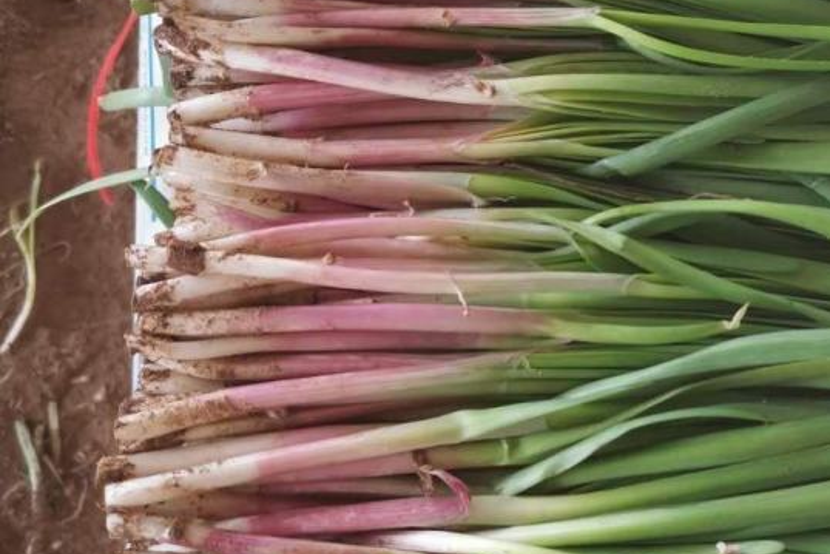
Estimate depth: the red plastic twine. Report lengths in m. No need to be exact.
Somewhere near 0.39 m.
